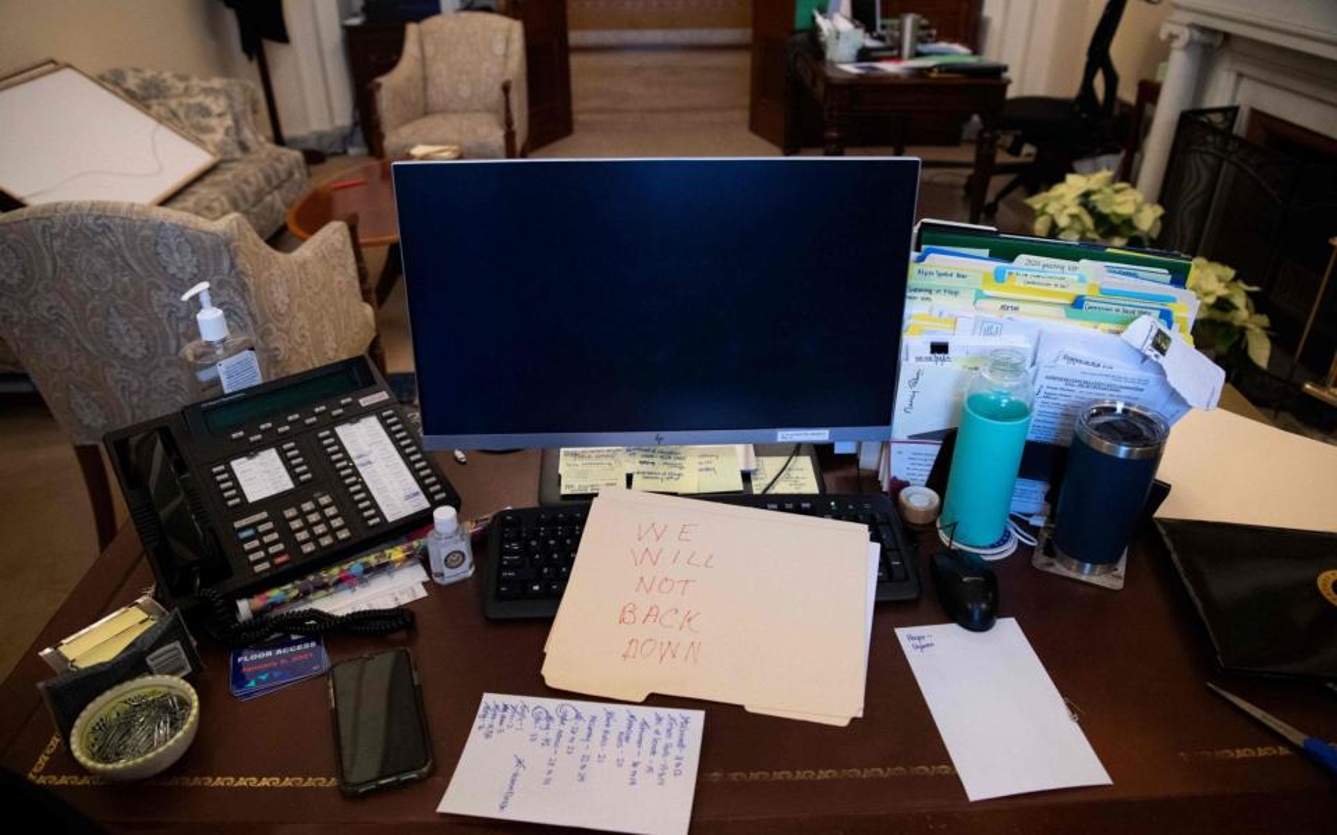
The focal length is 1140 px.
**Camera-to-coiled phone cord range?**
105 cm

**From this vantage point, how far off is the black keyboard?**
113 cm

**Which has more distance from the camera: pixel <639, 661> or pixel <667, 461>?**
pixel <667, 461>

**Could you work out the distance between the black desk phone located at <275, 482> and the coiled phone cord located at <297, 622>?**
16 cm

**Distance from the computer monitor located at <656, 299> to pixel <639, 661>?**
35 cm

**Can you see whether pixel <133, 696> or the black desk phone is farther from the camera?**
the black desk phone

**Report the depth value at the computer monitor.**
112 cm

